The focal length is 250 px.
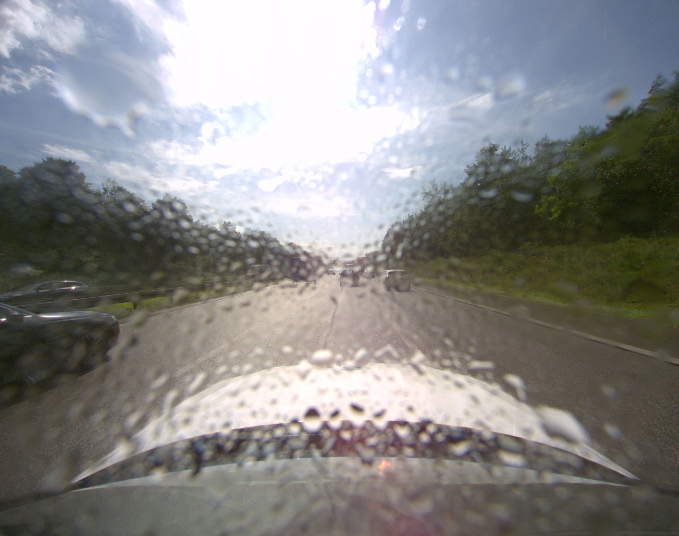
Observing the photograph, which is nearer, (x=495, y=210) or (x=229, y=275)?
(x=495, y=210)

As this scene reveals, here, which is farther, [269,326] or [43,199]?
[43,199]

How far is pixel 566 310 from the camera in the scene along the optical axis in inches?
340

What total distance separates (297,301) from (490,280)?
53.7ft

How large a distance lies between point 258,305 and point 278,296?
317 centimetres

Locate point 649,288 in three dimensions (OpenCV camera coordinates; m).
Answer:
(11.89, 0.84, 9.90)

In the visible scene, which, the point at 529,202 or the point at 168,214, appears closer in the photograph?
the point at 529,202

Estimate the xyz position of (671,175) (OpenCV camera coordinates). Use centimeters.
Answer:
(1897, -523, 1474)

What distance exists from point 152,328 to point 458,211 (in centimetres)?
4011

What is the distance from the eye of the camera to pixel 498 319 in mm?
7126

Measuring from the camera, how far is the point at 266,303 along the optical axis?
1123 centimetres

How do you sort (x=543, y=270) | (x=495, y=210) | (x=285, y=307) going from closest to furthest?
(x=285, y=307), (x=543, y=270), (x=495, y=210)

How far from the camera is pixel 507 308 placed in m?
9.11

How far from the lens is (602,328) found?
19.9 ft

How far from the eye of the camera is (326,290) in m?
18.1

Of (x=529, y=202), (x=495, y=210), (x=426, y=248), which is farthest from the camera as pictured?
(x=426, y=248)

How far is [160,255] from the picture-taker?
4387cm

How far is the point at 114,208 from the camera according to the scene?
45.9m

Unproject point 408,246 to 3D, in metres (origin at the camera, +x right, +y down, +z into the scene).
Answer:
(14.52, -4.34, 57.10)

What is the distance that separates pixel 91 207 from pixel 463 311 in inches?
1980

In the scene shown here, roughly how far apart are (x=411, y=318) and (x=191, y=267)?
61.0m

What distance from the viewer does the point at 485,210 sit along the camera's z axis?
94.4 ft

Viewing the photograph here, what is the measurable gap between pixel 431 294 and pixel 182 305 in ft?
40.9
